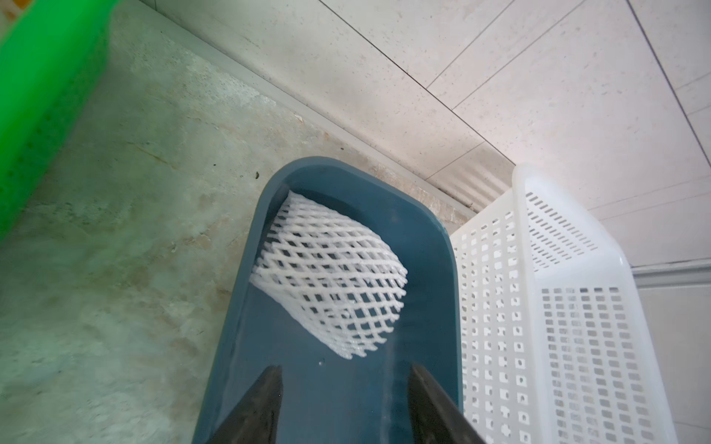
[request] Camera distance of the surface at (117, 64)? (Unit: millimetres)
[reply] 167
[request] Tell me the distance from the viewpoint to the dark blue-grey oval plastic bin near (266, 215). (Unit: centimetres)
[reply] 13.4
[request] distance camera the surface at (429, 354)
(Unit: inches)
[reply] 7.5
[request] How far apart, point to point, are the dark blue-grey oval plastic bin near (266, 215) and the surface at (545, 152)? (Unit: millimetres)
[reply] 307
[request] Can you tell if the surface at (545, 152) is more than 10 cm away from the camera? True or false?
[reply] true
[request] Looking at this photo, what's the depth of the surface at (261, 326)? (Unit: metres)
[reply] 0.172
